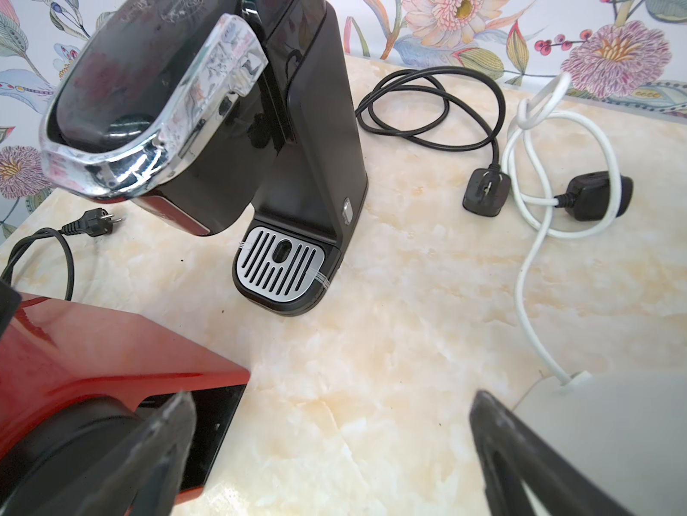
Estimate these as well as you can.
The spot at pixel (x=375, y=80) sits 17.4 in from the camera.
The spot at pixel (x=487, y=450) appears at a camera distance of 3.6 in.
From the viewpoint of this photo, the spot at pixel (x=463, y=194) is 13.4 in away.
